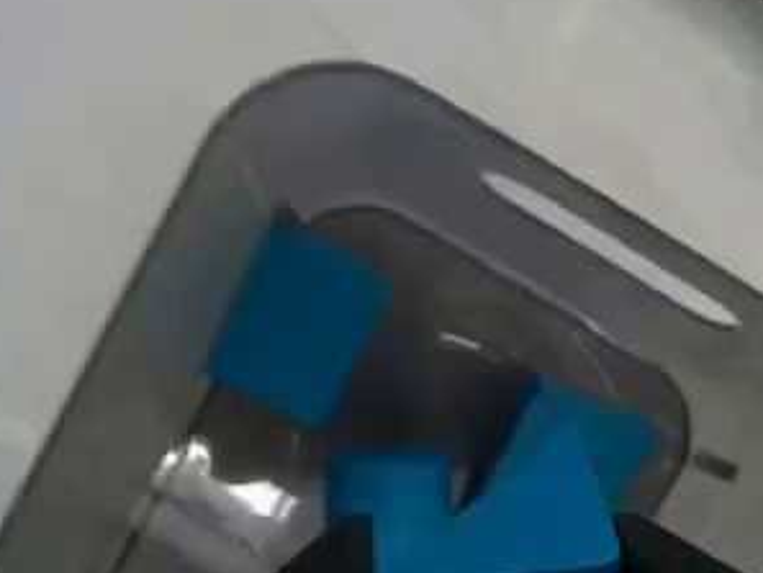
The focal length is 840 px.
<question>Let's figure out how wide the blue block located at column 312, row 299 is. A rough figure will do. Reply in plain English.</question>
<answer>For the blue block located at column 312, row 299, the width is 3 centimetres.</answer>
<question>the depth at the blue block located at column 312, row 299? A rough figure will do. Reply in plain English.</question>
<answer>From where the picture was taken, the blue block located at column 312, row 299 is about 20 centimetres away.</answer>
